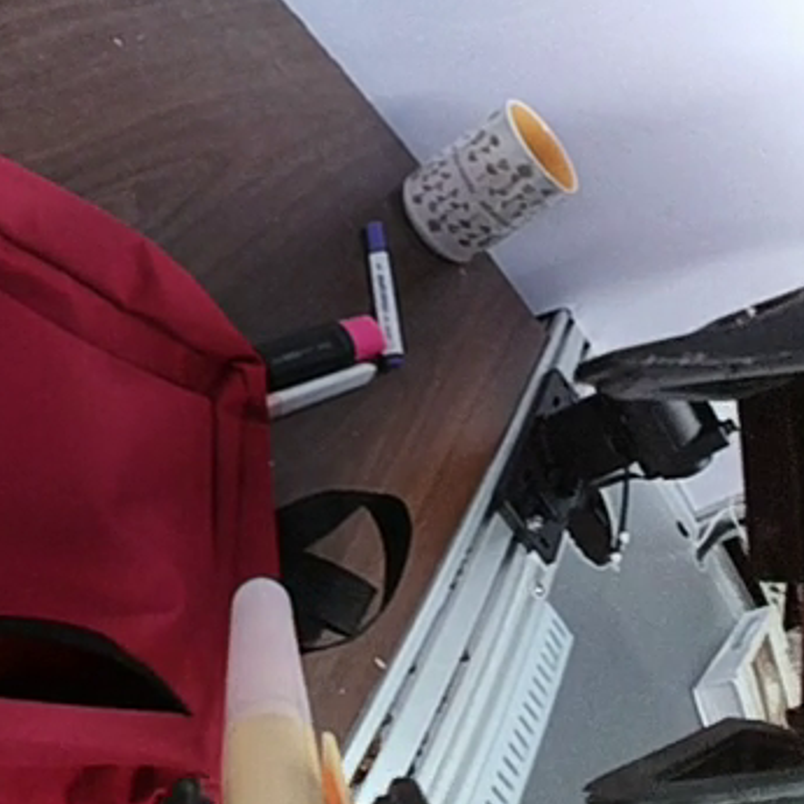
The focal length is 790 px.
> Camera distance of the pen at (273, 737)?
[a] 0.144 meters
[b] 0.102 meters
b
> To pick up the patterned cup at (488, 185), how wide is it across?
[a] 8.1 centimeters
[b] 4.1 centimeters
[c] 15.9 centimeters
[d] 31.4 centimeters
a
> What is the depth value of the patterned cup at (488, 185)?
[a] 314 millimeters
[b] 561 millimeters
b
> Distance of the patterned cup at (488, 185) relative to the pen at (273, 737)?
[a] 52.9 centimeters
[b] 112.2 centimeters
a
